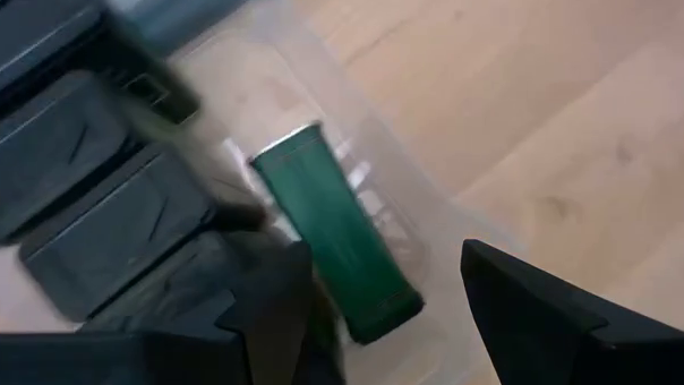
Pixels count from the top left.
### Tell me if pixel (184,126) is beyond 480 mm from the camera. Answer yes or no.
No.

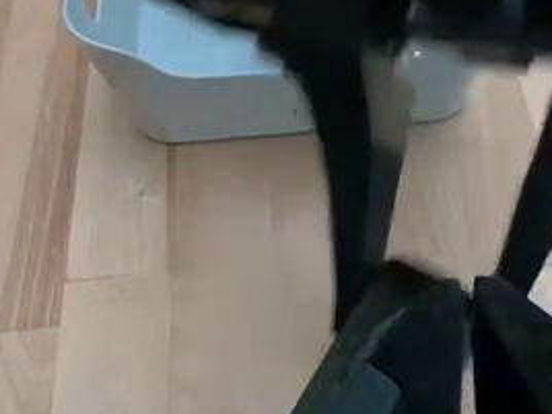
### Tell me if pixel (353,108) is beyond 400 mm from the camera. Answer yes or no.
No.

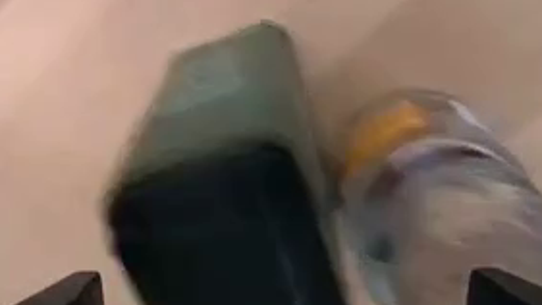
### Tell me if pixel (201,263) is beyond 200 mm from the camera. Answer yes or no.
No.

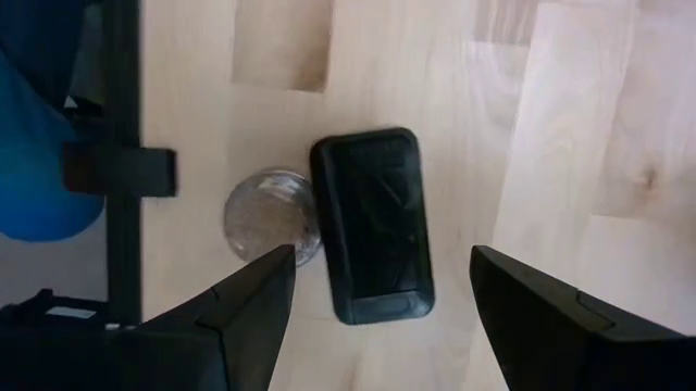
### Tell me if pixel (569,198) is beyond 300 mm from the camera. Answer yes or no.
No.

